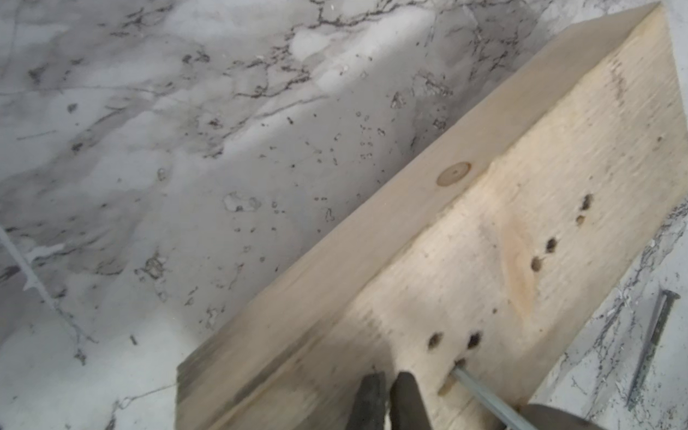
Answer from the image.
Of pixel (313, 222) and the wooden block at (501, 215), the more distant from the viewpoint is pixel (313, 222).
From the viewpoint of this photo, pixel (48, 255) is 10.4 cm away.
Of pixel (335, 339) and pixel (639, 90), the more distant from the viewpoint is pixel (639, 90).
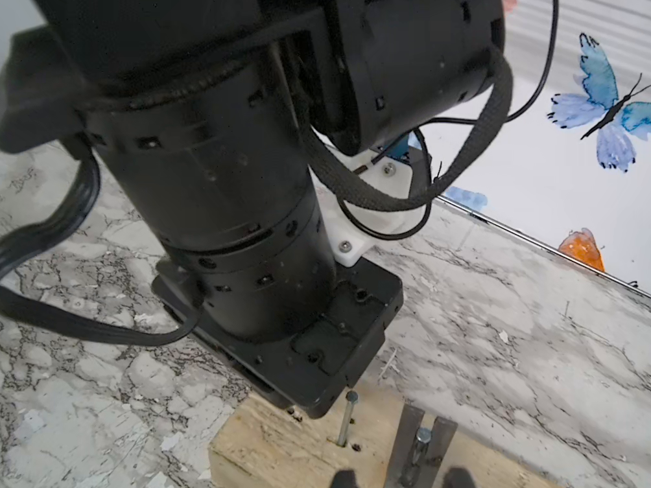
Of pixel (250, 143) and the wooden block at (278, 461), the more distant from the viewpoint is the wooden block at (278, 461).
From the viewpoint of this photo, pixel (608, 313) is 40.3 cm away.
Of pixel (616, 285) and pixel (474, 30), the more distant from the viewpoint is pixel (616, 285).
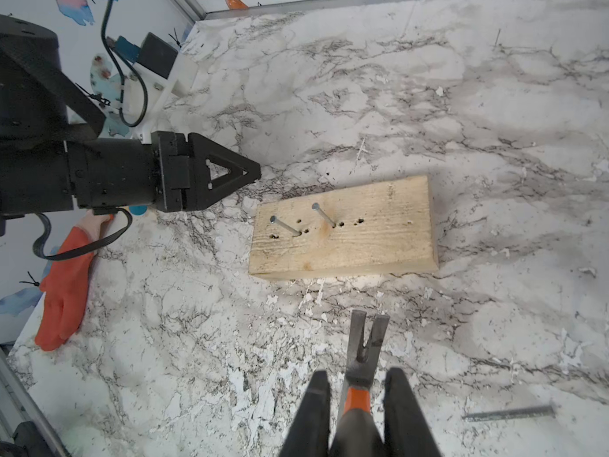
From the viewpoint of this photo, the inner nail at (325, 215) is 30.5 cm away.
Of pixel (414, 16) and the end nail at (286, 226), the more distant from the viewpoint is pixel (414, 16).
